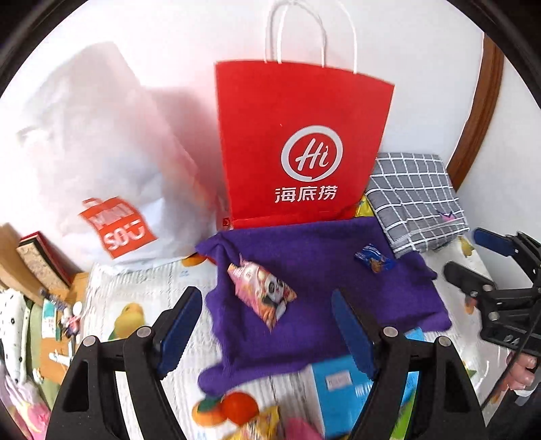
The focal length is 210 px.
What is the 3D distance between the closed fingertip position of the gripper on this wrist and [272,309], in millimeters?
107

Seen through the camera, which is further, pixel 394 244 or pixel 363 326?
pixel 394 244

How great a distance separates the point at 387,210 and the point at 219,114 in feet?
1.01

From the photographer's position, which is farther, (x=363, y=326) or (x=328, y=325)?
(x=328, y=325)

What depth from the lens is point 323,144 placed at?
23.5 centimetres

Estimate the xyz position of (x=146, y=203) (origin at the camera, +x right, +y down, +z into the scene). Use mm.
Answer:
(-135, -35, 205)

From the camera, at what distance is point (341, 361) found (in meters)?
0.17

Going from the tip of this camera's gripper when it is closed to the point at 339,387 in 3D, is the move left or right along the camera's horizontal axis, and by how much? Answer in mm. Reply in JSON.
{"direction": "right", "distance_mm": 72}

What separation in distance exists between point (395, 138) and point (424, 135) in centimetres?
11.1

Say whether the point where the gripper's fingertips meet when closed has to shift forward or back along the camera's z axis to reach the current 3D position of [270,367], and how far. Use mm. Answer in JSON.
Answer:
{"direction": "forward", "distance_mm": 61}

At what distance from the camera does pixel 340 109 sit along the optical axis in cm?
20.2

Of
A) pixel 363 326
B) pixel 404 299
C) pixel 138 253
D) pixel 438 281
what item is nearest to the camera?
pixel 363 326

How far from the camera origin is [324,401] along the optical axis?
14.7 centimetres

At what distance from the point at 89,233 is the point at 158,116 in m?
0.18

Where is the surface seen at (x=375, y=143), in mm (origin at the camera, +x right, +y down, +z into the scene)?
(154, -130, 246)

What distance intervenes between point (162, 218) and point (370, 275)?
31.3cm

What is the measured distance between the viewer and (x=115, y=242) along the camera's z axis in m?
0.23

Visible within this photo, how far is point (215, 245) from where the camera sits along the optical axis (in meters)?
0.29

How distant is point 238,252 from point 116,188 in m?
0.20

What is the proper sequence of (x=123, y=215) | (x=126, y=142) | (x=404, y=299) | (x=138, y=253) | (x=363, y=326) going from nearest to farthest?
(x=363, y=326), (x=126, y=142), (x=123, y=215), (x=138, y=253), (x=404, y=299)

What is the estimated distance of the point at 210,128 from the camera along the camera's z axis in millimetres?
291

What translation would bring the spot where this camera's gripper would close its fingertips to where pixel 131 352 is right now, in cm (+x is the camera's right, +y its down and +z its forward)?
(-4.9, 0.8, -7.5)

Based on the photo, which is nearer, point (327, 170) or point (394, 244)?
point (327, 170)

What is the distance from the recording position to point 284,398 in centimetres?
19.2

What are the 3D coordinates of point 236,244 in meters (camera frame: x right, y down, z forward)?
(-0.045, 0.015, 0.312)

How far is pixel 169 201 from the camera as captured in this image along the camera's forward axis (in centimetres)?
21.9

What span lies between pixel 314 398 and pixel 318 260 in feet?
0.68
